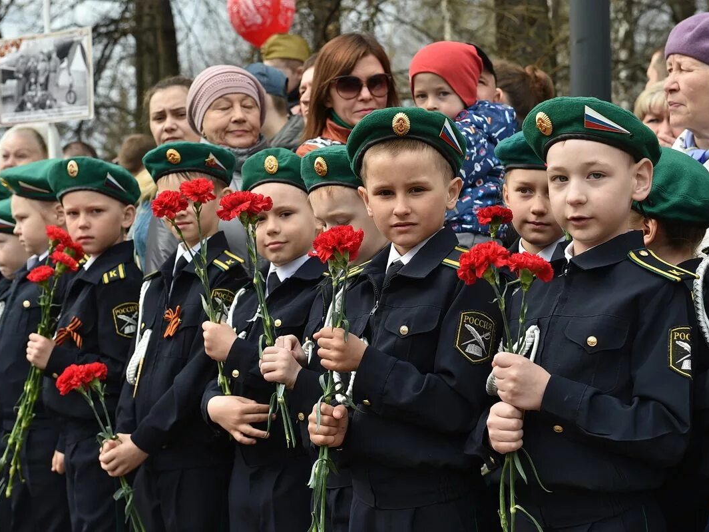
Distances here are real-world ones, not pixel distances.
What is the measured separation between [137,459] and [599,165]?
2.38m

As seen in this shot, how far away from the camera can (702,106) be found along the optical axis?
3900mm

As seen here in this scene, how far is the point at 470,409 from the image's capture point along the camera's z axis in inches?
121

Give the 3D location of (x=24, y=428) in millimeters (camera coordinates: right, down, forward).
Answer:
(-1605, 792, 4856)

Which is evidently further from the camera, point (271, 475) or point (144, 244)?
point (144, 244)

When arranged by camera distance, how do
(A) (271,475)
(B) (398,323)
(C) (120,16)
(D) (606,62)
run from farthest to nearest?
(C) (120,16) → (D) (606,62) → (A) (271,475) → (B) (398,323)

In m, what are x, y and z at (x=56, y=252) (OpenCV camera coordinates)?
(-1.37, -0.06, 4.58)

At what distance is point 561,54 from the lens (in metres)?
9.99

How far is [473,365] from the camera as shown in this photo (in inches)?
121

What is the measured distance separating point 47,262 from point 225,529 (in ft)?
6.87

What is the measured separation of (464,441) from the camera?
10.3 ft

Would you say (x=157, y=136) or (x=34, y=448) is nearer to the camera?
(x=34, y=448)

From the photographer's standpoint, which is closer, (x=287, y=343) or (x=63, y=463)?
(x=287, y=343)

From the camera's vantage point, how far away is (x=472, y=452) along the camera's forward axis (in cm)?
297

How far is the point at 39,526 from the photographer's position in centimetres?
511

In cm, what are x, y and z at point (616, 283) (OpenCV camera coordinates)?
(74, 5, 281)

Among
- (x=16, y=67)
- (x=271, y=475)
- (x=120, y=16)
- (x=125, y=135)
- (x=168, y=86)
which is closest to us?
(x=271, y=475)

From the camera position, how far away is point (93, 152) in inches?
358

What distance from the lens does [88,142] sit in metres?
14.7

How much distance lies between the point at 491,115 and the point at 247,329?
1478 millimetres

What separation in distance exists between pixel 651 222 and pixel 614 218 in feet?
1.58

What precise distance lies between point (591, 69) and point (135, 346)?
2457 millimetres

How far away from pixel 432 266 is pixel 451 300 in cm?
13
